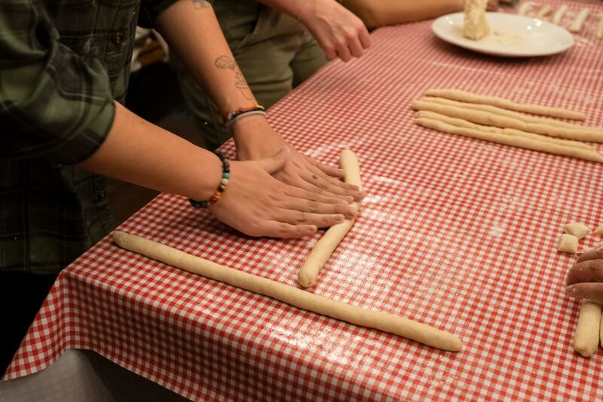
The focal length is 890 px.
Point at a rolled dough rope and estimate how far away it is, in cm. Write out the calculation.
Position in the image: (290, 295)
Edge pixels: (112, 234), (459, 346)
Apparent span = sqrt((459 - 112)^2 + (346 - 234)^2) = 365 px
Real span ≈ 40.8 cm
Distance = focal length * real span / apparent span = 890 * 40.8 / 365 = 99.5 cm
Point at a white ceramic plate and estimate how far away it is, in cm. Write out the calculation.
Position in the image: (508, 35)
Edge pixels: (431, 26), (573, 41)
Apparent span = sqrt((573 - 431)^2 + (41 - 26)^2) = 143 px
Real span ≈ 27.1 cm
Distance = focal length * real span / apparent span = 890 * 27.1 / 143 = 168.7 cm
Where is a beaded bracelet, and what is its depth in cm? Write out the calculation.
Position in the image: (219, 186)
Edge pixels: (203, 207), (228, 160)
Apparent span = sqrt((228 - 203)^2 + (207 - 160)^2) = 53 px
Real span ≈ 6.5 cm
Distance = focal length * real span / apparent span = 890 * 6.5 / 53 = 109.2 cm
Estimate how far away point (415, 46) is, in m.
1.708
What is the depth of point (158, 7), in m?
1.294
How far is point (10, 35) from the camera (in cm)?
88.2
